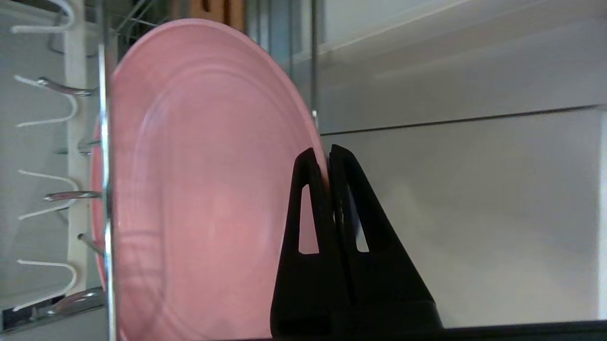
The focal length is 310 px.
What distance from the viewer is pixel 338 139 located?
1.412 feet

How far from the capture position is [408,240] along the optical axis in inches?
14.03
